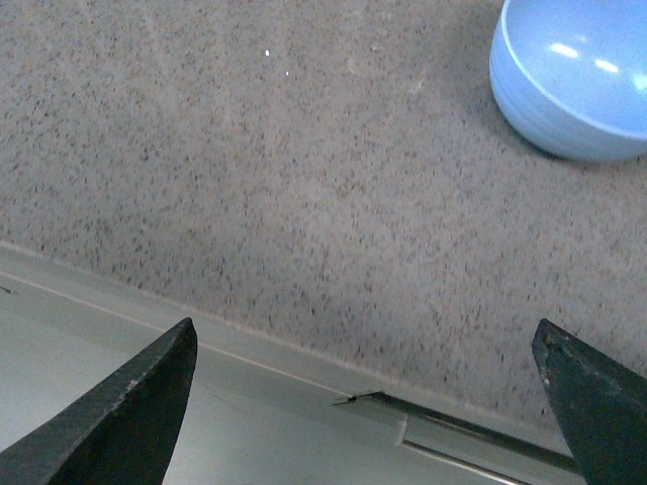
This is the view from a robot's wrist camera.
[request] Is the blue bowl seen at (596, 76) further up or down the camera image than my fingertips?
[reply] Up.
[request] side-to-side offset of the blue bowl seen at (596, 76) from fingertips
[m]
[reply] 0.194 m to the right.
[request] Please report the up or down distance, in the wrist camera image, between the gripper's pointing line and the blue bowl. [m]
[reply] 0.032 m up.
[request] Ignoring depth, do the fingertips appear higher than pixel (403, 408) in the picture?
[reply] Yes.
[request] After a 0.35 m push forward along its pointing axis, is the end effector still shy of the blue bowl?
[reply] no
